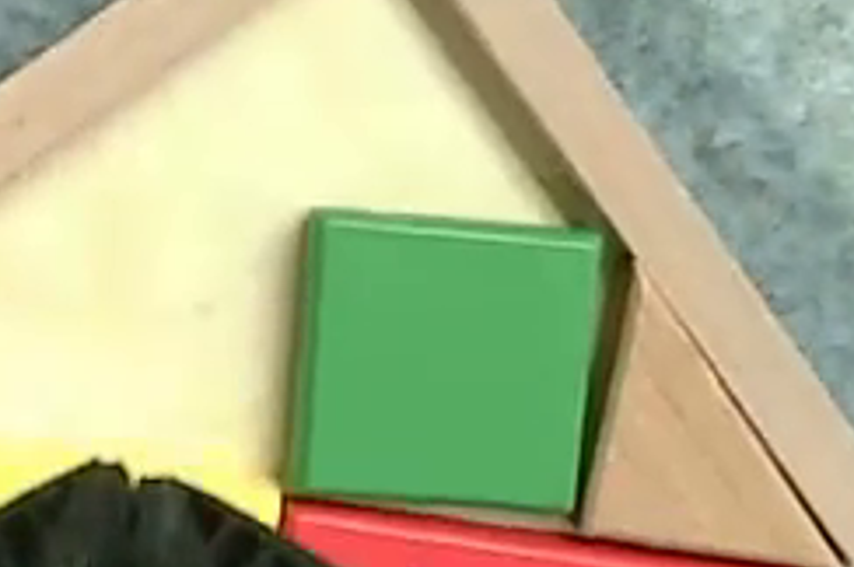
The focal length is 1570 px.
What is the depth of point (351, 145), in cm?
19.2
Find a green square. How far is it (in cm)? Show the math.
Location: (449, 334)
Opposite edges: (300, 351), (589, 374)
Size in the image = √((589 - 300)² + (374 - 351)²) = 290 px
Physical size ≈ 3.5 cm
Depth = focal length · physical size / size in the image = 1570 · 3.5 / 290 = 18.9 cm
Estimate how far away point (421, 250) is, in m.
0.186
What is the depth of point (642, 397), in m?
0.191
